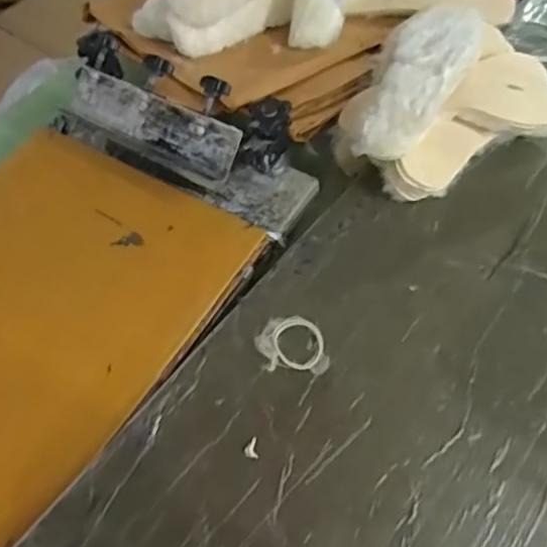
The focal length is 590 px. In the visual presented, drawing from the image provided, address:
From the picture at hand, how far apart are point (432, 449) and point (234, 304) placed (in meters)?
0.238

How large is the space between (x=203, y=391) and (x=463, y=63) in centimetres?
45.9

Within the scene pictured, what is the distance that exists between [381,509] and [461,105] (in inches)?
17.21

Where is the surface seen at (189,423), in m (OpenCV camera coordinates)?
(-0.078, 0.138, 0.554)

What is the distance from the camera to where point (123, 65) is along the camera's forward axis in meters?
0.758

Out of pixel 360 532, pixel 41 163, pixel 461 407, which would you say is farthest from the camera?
pixel 41 163

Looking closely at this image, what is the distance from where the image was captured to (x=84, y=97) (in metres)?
0.716

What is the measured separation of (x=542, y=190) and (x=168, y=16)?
1.625 feet

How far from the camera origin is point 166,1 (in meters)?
0.733

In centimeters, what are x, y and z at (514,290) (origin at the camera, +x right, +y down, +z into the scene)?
(25.0, 1.7, 62.4)

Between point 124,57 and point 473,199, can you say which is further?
point 124,57

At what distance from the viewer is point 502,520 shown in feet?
1.690

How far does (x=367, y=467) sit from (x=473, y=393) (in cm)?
12.5

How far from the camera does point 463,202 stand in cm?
67.4

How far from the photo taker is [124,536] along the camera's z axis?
50.5cm

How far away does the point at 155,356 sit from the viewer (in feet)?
1.998

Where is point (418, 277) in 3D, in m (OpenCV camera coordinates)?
(0.152, 0.003, 0.631)

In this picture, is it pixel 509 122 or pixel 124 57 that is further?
pixel 124 57

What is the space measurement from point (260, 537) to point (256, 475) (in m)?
0.049

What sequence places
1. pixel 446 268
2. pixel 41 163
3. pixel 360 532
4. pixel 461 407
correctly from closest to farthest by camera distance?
1. pixel 360 532
2. pixel 461 407
3. pixel 446 268
4. pixel 41 163

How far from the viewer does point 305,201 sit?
0.697 meters

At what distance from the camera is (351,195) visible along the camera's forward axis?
0.679m

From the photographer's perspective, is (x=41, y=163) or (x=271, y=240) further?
(x=41, y=163)
